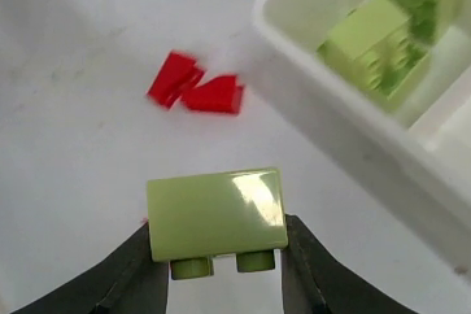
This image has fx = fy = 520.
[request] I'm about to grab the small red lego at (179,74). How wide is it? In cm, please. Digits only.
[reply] 1.9
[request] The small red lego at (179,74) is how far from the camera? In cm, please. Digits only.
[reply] 29.5
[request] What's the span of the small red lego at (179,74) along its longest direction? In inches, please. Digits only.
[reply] 1.3
